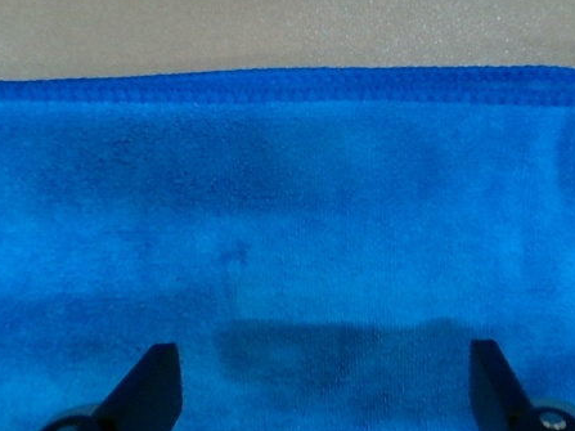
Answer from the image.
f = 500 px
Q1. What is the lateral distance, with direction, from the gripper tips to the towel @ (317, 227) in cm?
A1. 0.2 to the left

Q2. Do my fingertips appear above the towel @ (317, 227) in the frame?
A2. no

